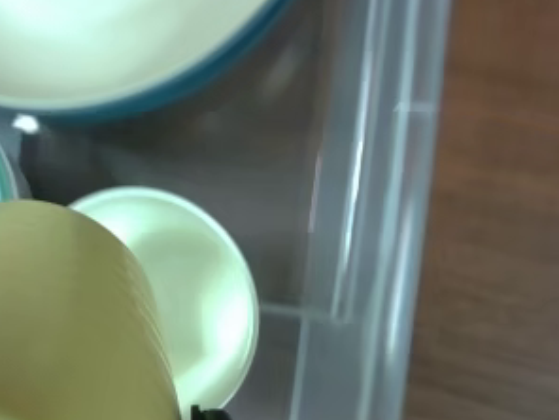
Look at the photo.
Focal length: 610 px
(1) Looking at this photo, what's the depth of point 297,288?
Options: 146 millimeters | 276 millimeters
Solution: 276 millimeters
(2) Looking at this photo, what's the depth of point 169,409?
Options: 30 millimeters | 53 millimeters | 92 millimeters | 18 millimeters
Solution: 92 millimeters
(3) Looking at this photo, what's the depth of point 427,222?
Options: 559 millimeters | 277 millimeters | 68 millimeters | 137 millimeters
Solution: 277 millimeters
(4) Looking at this photo, what's the depth of point 16,142?
Options: 406 millimeters | 280 millimeters
Solution: 280 millimeters
(5) Looking at this photo, what's the depth of point 191,354?
Options: 74 millimeters | 249 millimeters | 136 millimeters | 457 millimeters
Solution: 249 millimeters
(6) Looking at this photo, what's the depth of point 384,91?
Options: 1381 millimeters | 813 millimeters | 282 millimeters | 479 millimeters
Solution: 282 millimeters
(7) From where this photo was taken, how far away is point 388,352?
Options: 65 millimeters | 561 millimeters | 134 millimeters | 274 millimeters
Solution: 274 millimeters
